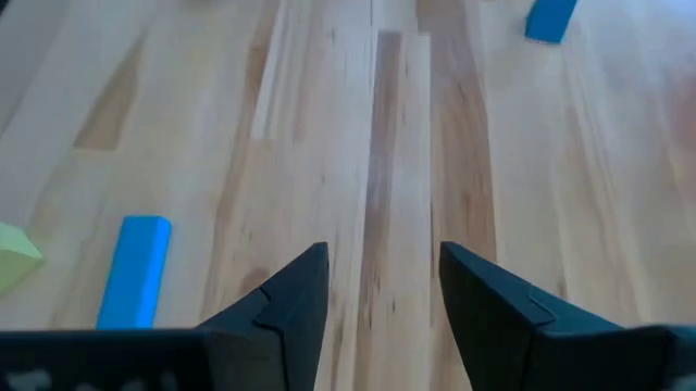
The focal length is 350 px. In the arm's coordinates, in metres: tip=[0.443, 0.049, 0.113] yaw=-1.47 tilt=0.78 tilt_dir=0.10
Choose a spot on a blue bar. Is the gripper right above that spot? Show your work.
Blue bar: pixel (133, 285)
Where the gripper would land: (368, 305)
Offset right in the picture ≈ -0.137 m
Offset up in the picture ≈ 0.007 m
Picture right, in the arm's axes = (cos(yaw), sin(yaw)) = (cos(-1.47), sin(-1.47)) = (0.101, -0.995)
Picture up, in the arm's axes = (-sin(yaw), cos(yaw)) = (0.995, 0.101)
Move = offset right × picture right + offset up × picture up = -0.137 × (0.101, -0.995) + 0.007 × (0.995, 0.101) = (-0.007, 0.137) m
Target = tip + move = (0.443, 0.049) + (-0.007, 0.137) = (0.436, 0.186) m
Length of the move = √((-0.007)² + 0.137²) = 0.137 m
Lined up (within 0.02 m)? 0.137 ≥ 0.02, so no
